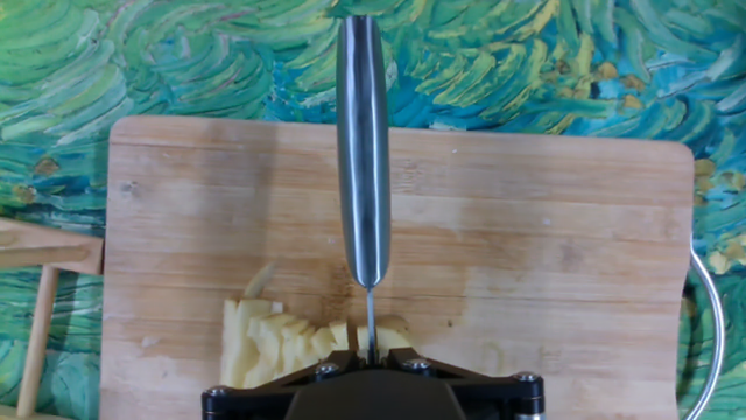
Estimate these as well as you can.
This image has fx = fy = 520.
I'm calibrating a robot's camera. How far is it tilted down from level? 88°
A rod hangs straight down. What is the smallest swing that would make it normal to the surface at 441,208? 1°
